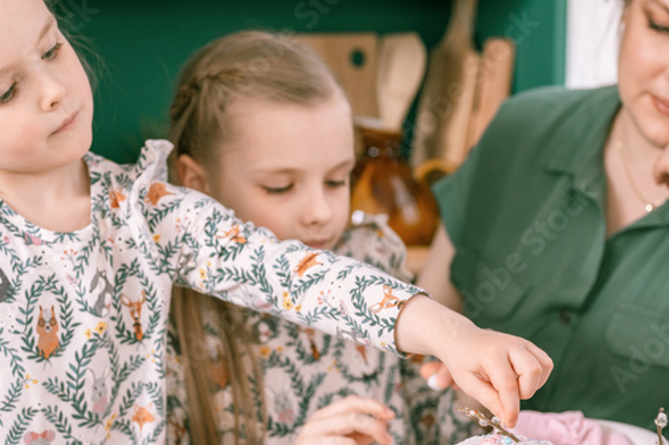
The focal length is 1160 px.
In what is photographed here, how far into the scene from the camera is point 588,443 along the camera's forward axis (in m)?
1.34

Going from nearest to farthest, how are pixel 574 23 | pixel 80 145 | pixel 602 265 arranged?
1. pixel 80 145
2. pixel 602 265
3. pixel 574 23

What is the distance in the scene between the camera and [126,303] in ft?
4.51

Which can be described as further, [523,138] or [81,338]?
[523,138]

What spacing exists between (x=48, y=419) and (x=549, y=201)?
0.90 m

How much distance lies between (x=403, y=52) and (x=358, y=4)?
0.49 feet

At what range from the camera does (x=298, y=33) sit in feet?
8.62

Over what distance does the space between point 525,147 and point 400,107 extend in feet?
2.38

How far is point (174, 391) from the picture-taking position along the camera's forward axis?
1498 mm

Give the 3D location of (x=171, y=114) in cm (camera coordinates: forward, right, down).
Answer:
(172, -24, -16)

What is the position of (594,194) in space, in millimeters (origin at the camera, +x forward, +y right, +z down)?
(1802, 406, -44)

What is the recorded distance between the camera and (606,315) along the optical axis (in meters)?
1.74

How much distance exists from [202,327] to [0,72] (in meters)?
0.46

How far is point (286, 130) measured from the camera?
1.54 meters

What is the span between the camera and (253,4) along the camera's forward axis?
256cm

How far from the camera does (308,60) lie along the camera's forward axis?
163cm

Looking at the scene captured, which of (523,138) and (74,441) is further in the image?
(523,138)

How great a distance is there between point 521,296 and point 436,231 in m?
0.54

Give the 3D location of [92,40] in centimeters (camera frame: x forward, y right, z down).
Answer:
(242, -50, -37)

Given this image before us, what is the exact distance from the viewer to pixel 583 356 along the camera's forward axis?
5.75 ft

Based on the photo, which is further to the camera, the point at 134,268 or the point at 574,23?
the point at 574,23

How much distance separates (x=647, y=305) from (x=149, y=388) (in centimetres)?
77

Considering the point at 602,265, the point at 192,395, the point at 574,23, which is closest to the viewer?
the point at 192,395
